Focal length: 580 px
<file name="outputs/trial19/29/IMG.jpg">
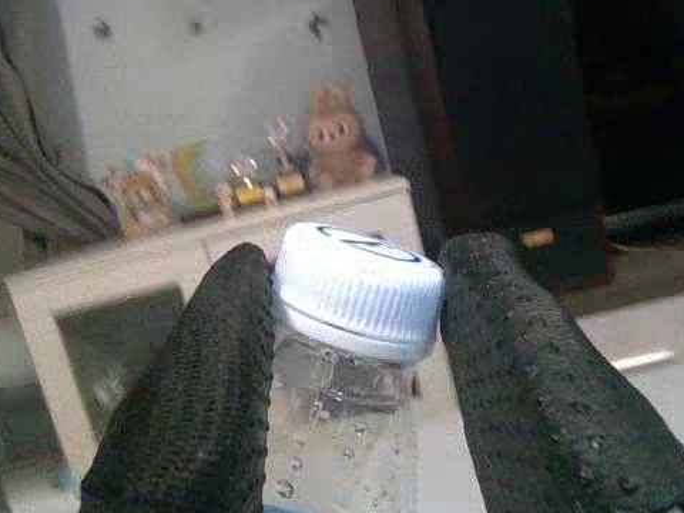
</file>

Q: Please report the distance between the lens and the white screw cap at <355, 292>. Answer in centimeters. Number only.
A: 9.1
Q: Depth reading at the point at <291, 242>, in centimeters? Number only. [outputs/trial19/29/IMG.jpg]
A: 10.0
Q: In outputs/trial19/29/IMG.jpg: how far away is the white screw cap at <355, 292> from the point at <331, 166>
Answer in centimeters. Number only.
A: 112.2
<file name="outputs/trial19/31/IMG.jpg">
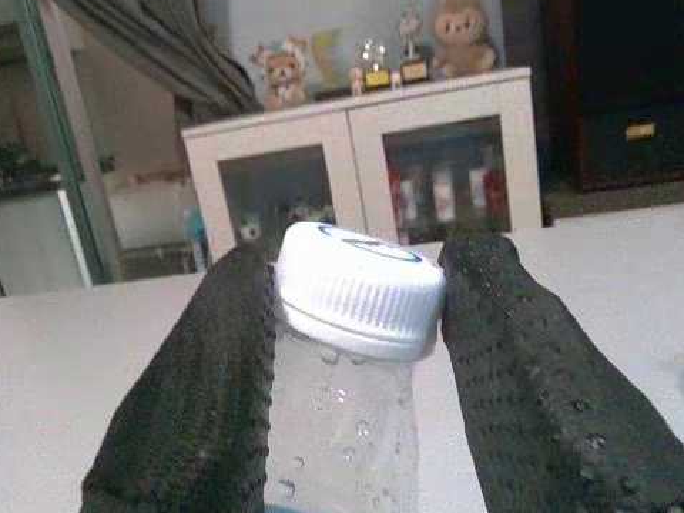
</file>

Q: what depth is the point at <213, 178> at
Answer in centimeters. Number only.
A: 118.1
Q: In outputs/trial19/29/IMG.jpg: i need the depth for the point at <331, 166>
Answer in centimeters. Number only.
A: 119.6
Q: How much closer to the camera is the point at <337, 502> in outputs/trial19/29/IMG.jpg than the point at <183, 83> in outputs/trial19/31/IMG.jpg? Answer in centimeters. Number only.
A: 127.4
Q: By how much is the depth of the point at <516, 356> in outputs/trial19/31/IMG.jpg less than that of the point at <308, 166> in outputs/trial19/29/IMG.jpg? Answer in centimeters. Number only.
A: 114.7
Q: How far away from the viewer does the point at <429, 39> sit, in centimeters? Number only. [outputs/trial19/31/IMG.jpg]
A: 135.5
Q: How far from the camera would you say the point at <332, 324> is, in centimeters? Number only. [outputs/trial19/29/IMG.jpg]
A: 9.2
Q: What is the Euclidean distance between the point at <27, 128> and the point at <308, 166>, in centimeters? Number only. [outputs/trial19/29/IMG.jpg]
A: 57.2
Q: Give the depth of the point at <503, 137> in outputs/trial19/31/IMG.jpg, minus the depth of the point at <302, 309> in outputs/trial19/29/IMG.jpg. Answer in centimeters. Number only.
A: 104.5
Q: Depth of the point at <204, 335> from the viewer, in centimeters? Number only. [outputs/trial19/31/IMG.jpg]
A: 7.2
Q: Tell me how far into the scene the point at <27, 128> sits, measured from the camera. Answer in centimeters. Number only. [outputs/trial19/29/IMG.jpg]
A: 111.8
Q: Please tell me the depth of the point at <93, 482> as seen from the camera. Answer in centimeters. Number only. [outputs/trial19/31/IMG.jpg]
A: 6.1
